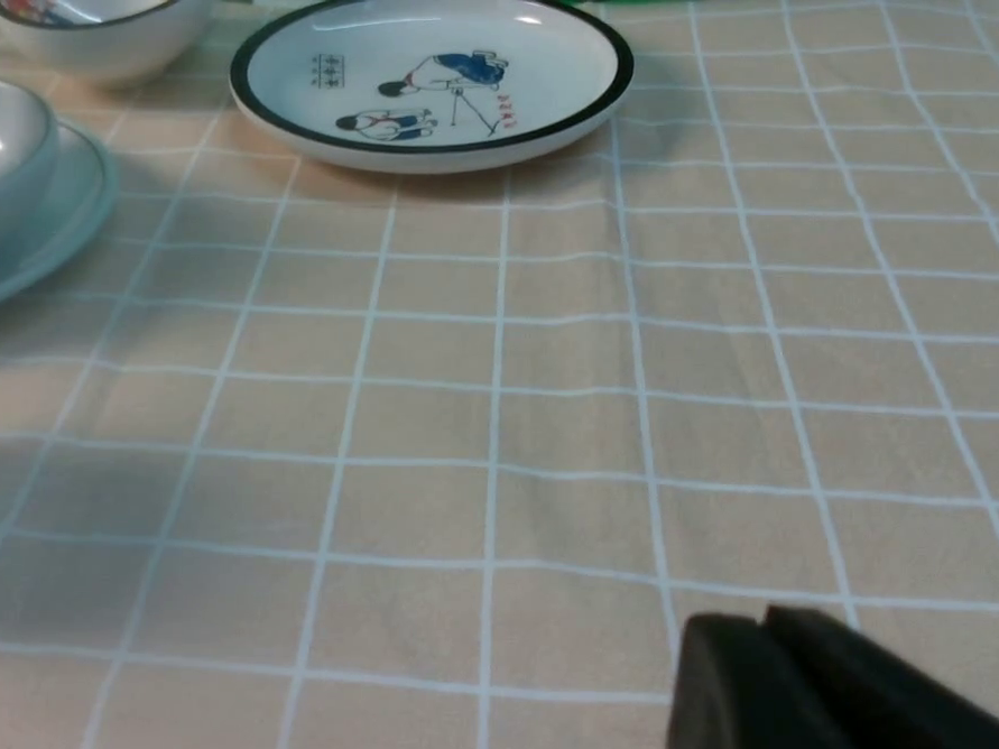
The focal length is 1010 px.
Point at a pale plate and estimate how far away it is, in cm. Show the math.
Location: (392, 85)
Edge pixels: (232, 86), (628, 86)
Span in pixels = 628 - 232 = 396 px
True span: about 18.3 cm
Depth = focal length * true span / span in pixels = 1010 * 18.3 / 396 = 46.7 cm
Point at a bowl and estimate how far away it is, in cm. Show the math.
Location: (104, 40)
Edge pixels: (12, 43), (192, 43)
Span in pixels = 192 - 12 = 180 px
True span: about 8.4 cm
Depth = focal length * true span / span in pixels = 1010 * 8.4 / 180 = 47.1 cm
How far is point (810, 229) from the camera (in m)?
0.415
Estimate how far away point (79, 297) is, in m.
0.396
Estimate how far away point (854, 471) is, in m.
0.316
